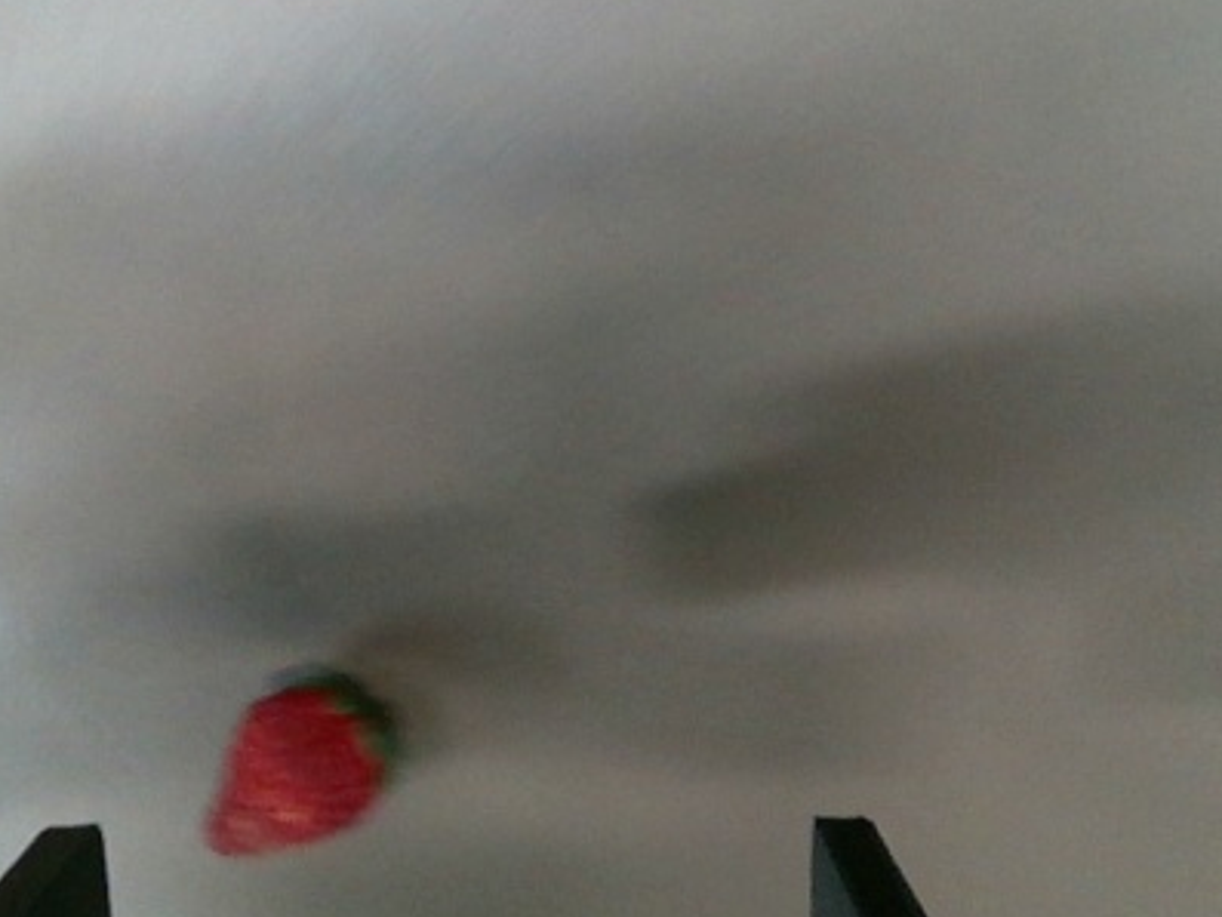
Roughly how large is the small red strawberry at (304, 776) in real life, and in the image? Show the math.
Real span ≈ 3.7 cm
Opposite edges: (281, 847), (340, 672)
Span in the image = √((340 - 281)² + (847 - 672)²) = 185 px
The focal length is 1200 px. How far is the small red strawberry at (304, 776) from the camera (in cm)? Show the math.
Distance from the camera = focal length · real span / span in the image = 1200 · 3.7 / 185 = 24.0 cm
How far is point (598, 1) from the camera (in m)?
0.165
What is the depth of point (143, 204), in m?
0.210
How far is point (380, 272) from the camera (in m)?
0.196
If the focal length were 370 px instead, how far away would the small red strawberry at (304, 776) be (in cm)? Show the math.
Distance from the camera = focal length · real span / span in the image = 370 · 3.7 / 185 = 7.4 cm
